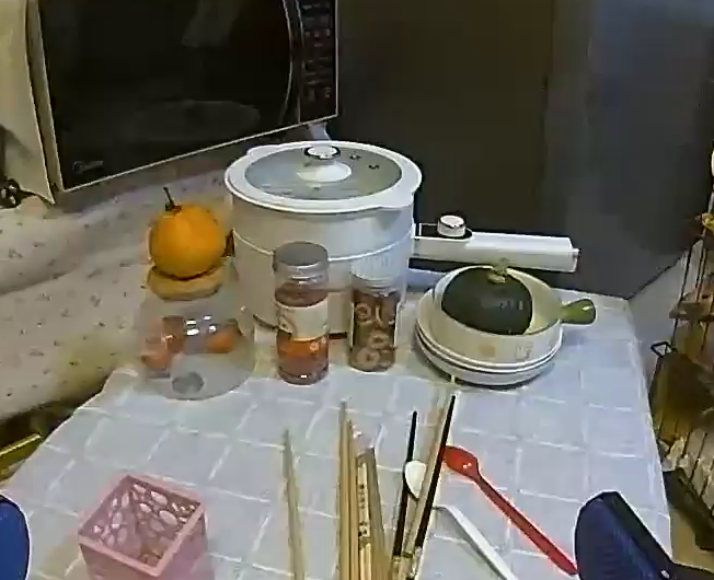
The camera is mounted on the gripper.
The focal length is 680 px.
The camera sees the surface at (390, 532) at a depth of 559 mm.
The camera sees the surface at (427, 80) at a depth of 1098 mm.
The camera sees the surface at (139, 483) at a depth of 472 mm.
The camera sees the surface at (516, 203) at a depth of 1050 mm.
